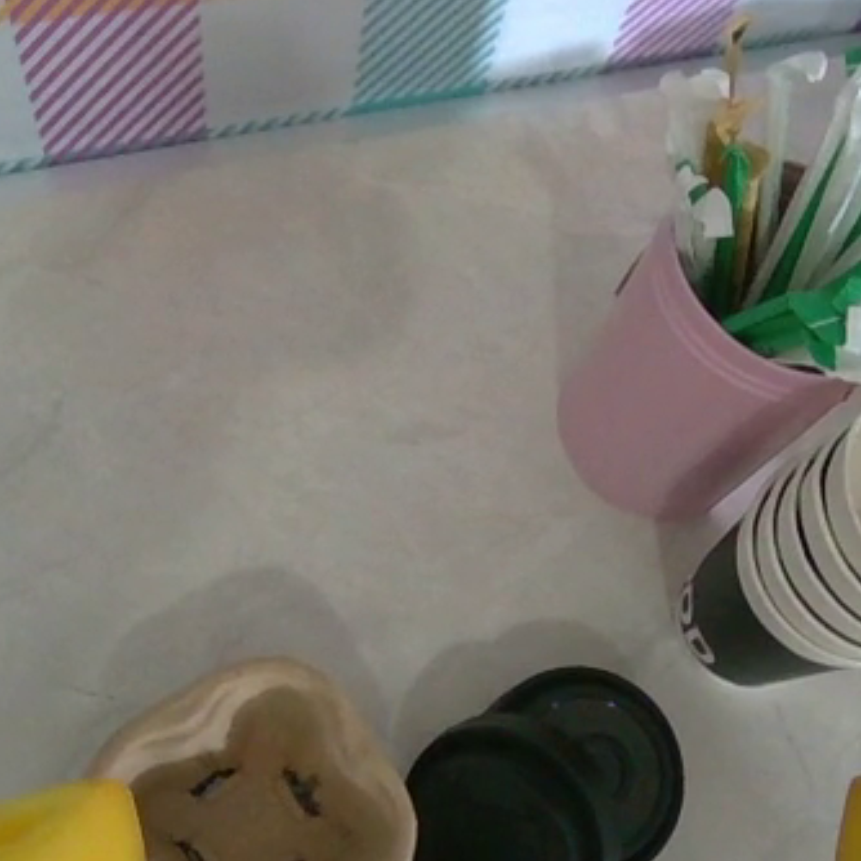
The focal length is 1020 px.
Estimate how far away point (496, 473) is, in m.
0.510
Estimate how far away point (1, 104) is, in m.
0.500
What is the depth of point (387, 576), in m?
0.475
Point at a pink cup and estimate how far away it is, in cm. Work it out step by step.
Pixel: (676, 411)
Edge pixels: (601, 329), (754, 467)
Size in pixels = √((754 − 601)² + (467 − 329)²) = 206 px
Real size ≈ 9.2 cm
Depth = focal length × real size / size in pixels = 1020 × 9.2 / 206 = 45.6 cm
